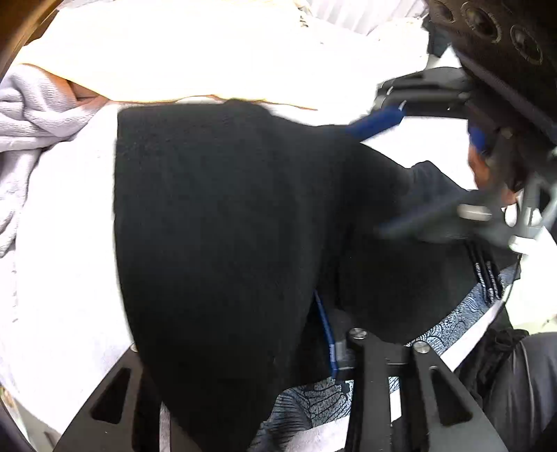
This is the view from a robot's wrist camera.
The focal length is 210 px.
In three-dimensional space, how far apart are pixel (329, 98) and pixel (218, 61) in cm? ~16.8 centimeters
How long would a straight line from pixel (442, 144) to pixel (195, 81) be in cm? ~46.8 centimeters
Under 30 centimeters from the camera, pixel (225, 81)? Yes
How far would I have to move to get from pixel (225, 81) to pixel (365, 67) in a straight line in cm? ~39.2 centimeters
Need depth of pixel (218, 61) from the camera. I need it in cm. ~21.9 centimeters
